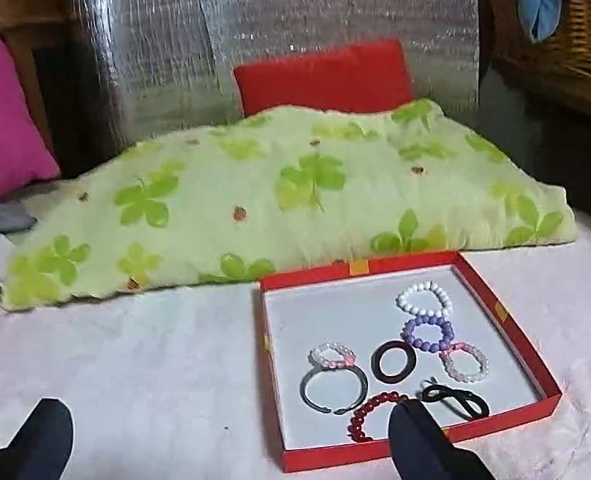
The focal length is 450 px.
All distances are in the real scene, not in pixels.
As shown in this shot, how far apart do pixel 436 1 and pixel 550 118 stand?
0.47 metres

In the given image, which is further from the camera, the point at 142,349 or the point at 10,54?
the point at 10,54

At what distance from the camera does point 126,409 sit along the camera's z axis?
1.310 feet

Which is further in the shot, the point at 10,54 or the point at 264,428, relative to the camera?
the point at 10,54

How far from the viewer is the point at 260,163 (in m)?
0.65

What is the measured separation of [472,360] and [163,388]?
32.4 cm

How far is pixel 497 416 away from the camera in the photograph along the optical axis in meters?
0.34

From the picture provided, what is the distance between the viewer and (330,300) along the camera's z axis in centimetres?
53.7

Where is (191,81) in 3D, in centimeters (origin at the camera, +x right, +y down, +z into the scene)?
(-25.3, -40.9, 107.4)

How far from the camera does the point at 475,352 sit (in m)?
0.44

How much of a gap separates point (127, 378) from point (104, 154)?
860 millimetres

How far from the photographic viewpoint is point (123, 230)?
1.903 feet

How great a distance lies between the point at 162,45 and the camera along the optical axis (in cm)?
101.8

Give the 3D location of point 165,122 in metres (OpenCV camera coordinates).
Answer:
(-0.334, -0.316, 1.122)

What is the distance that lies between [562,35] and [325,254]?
0.64 metres

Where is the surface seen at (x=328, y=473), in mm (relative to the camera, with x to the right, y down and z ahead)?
(33, 191, 334)

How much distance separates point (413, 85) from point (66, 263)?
36.41 inches

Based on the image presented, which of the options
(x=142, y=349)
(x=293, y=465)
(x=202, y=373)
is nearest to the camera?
(x=293, y=465)

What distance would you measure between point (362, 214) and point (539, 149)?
2.940 ft

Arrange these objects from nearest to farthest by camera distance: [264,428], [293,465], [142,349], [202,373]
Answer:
[293,465]
[264,428]
[202,373]
[142,349]

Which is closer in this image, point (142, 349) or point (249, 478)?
point (249, 478)

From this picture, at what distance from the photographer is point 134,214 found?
592mm

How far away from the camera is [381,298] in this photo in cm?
53.4
